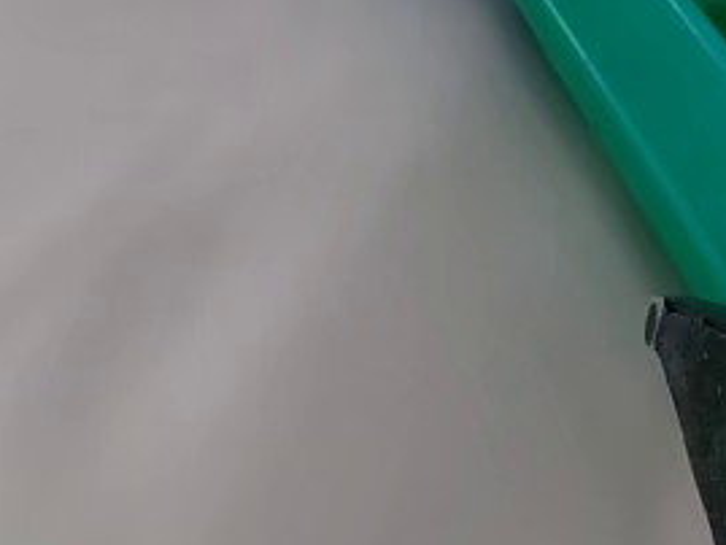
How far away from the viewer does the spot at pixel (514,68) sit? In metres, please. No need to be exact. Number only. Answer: 0.27
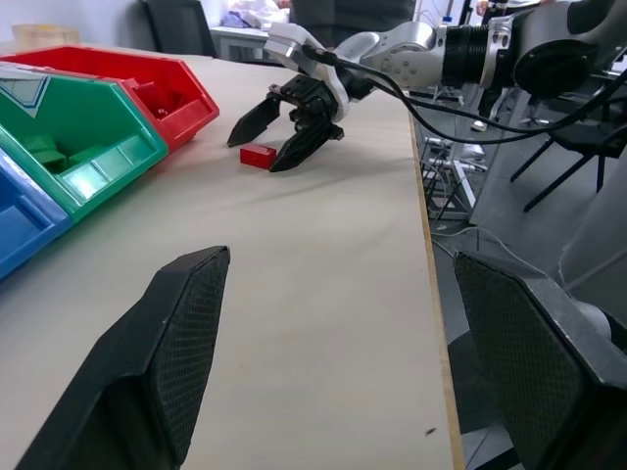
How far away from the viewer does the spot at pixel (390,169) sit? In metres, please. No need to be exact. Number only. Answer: 0.40
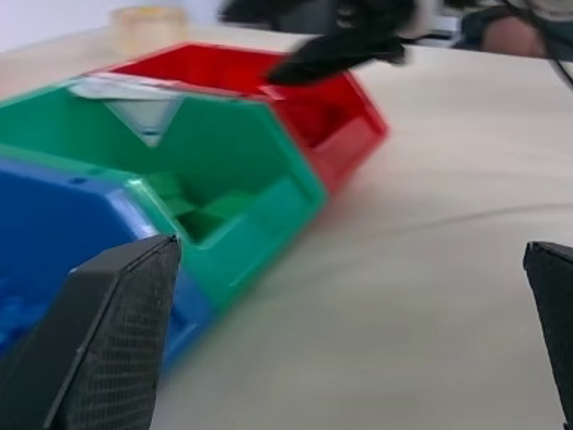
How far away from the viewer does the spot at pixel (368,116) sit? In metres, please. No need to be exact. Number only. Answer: 0.42
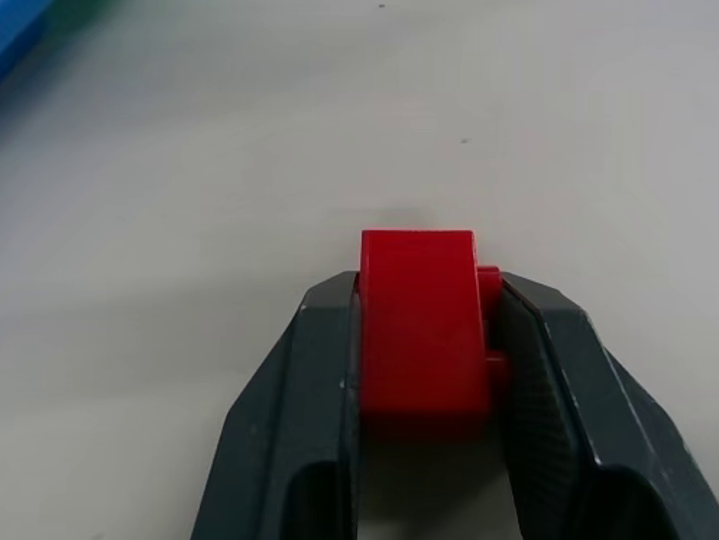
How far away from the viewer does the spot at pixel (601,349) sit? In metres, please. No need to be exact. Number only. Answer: 0.07
